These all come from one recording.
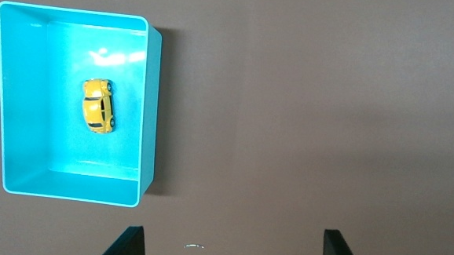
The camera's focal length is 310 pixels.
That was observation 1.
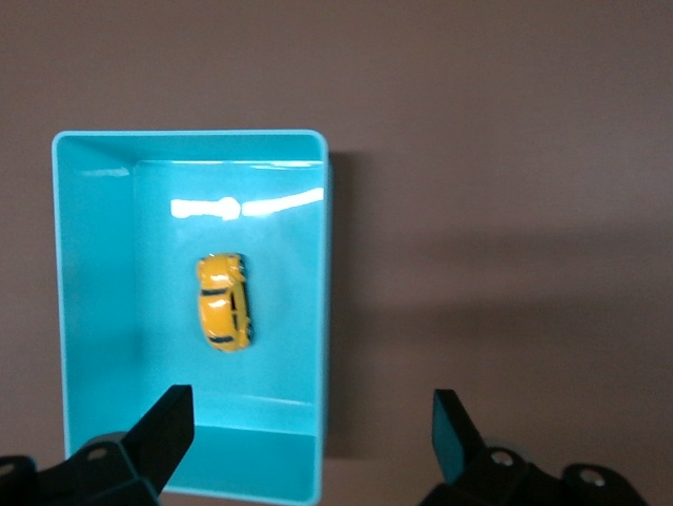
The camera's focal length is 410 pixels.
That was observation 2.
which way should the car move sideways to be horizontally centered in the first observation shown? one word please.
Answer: right
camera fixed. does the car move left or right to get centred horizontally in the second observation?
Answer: right
